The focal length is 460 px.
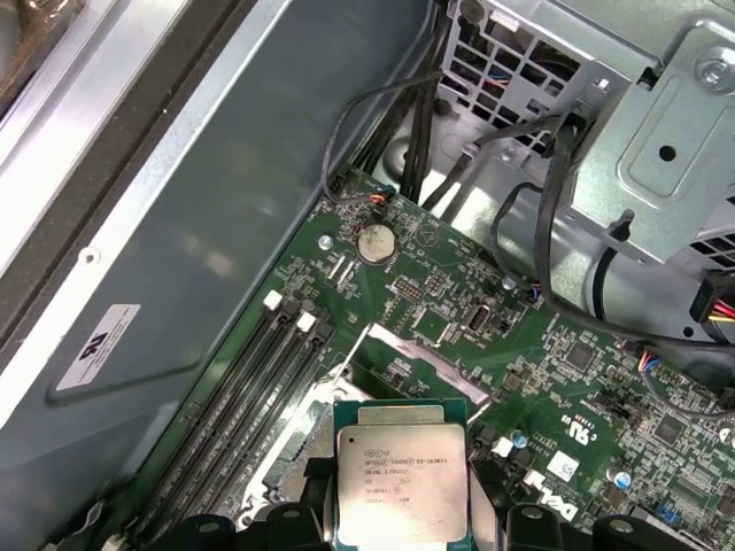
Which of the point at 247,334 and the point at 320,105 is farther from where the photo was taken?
the point at 247,334

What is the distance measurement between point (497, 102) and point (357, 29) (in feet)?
0.33

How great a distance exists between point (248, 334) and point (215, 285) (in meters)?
0.06

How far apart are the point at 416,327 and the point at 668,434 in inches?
5.60

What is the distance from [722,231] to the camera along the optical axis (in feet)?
0.71

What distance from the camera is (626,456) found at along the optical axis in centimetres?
23.5

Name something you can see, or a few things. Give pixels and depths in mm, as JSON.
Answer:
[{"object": "grey drive cage", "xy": [678, 126], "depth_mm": 163}, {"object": "cpu cover", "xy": [439, 362], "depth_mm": 241}, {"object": "case wall", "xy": [173, 241], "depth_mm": 126}]

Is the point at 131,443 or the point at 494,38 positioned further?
the point at 131,443

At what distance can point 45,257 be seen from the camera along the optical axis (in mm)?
98

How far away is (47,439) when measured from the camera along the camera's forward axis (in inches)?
5.54

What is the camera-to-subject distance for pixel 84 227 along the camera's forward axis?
3.92 inches

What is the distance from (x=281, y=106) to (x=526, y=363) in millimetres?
179

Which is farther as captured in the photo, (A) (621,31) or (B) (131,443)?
(B) (131,443)

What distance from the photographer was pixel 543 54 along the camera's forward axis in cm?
18.3

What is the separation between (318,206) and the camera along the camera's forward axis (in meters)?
0.25

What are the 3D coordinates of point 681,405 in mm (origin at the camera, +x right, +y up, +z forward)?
(165, -65, 236)

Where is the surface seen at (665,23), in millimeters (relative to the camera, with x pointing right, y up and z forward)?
(113, 98, 169)

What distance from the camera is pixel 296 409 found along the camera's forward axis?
0.792 feet
